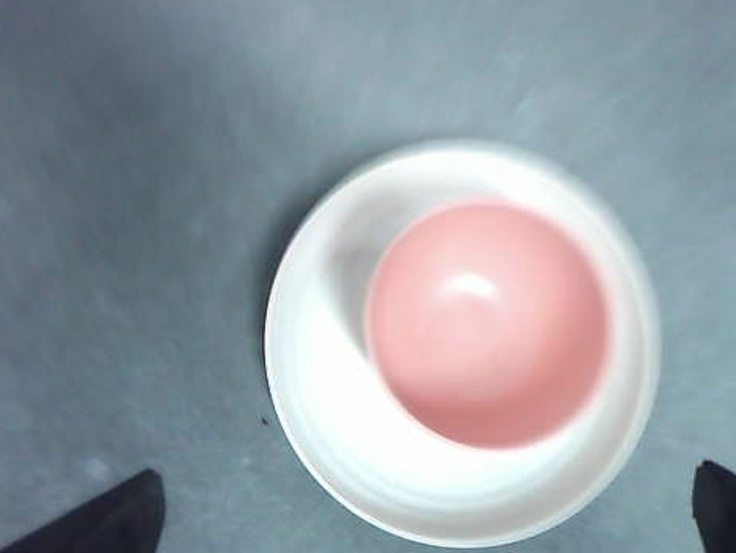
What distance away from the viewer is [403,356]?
1.183 ft

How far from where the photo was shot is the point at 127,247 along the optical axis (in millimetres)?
382

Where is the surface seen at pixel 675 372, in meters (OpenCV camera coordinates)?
(0.173, 0.054, 0.391)

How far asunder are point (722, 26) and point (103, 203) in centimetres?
37.6

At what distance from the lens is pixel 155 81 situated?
401 millimetres

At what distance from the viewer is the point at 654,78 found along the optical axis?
0.427 metres

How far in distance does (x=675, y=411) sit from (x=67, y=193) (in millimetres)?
344

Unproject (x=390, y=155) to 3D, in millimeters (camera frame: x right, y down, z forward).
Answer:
(13, -67, 404)

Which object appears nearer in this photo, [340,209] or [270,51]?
[340,209]

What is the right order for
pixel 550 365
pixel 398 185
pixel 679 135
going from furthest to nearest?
pixel 679 135
pixel 398 185
pixel 550 365

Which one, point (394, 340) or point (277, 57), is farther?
point (277, 57)

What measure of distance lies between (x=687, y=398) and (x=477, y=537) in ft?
0.478

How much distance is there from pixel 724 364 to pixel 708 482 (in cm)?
32.0

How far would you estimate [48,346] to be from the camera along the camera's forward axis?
36.8 cm

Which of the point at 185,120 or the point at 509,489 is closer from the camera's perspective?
the point at 509,489

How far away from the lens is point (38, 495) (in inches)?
13.89

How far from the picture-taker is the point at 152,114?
0.397 meters

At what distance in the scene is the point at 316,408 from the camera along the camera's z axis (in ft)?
1.190

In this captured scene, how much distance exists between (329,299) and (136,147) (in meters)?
0.129

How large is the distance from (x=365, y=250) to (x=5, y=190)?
0.182 metres

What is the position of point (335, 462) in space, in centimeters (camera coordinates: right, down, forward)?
(-1.6, 9.3, 35.6)

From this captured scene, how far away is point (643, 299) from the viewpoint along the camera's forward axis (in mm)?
376

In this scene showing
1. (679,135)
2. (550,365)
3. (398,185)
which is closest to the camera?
(550,365)
